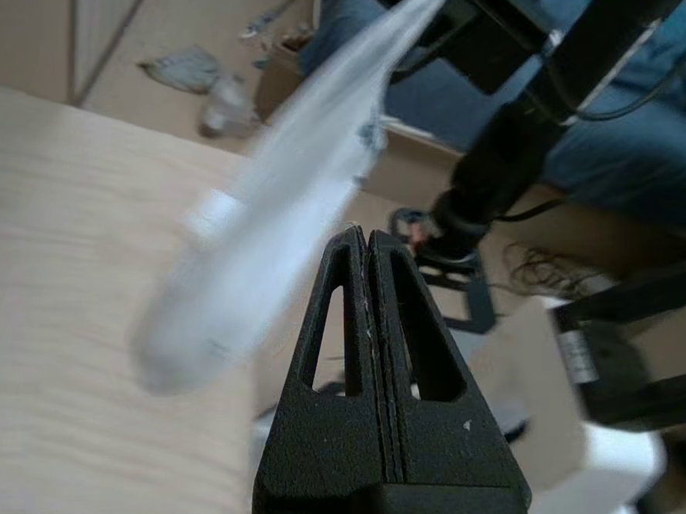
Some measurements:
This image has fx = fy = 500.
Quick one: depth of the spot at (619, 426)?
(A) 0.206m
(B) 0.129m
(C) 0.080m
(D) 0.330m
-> D
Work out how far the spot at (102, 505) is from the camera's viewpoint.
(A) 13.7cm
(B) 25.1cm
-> B
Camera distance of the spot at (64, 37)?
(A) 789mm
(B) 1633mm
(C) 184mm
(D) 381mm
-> D
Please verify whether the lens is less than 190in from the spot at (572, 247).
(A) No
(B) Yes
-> B
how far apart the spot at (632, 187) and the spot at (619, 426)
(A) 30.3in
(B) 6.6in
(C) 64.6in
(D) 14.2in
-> C
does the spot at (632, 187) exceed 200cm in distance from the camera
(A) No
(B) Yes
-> A
